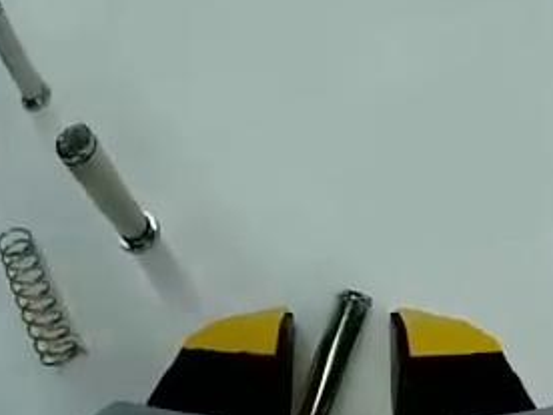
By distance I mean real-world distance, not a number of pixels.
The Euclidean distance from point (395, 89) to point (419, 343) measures 126 mm.
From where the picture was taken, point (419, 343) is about 93 mm away.
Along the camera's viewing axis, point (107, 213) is 131 mm out.
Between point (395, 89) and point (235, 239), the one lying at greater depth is point (395, 89).
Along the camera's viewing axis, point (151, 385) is 128 mm out.
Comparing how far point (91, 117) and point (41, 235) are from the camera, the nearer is point (41, 235).
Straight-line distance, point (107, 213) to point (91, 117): 73 mm.
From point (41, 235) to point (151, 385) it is 74 mm.
